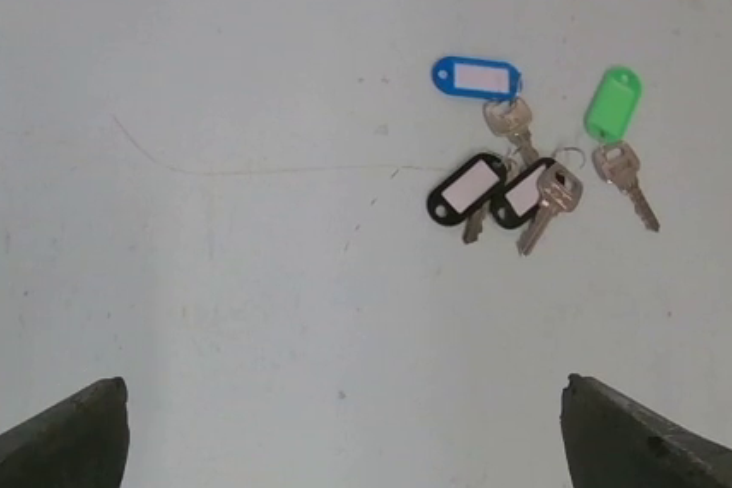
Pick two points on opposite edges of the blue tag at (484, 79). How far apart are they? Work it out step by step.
Actual size: about 4.8 cm
Endpoints: (432, 73), (521, 84)
Apparent size = sqrt((521 - 432)^2 + (84 - 73)^2) = 90 px
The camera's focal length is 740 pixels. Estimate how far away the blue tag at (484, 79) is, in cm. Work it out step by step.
Distance from the camera = focal length * actual size / apparent size = 740 * 4.8 / 90 = 39.5 cm
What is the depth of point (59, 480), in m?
0.11
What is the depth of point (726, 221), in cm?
40.4
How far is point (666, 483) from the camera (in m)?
0.10
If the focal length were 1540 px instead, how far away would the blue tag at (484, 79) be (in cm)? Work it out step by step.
Distance from the camera = focal length * actual size / apparent size = 1540 * 4.8 / 90 = 82.1 cm
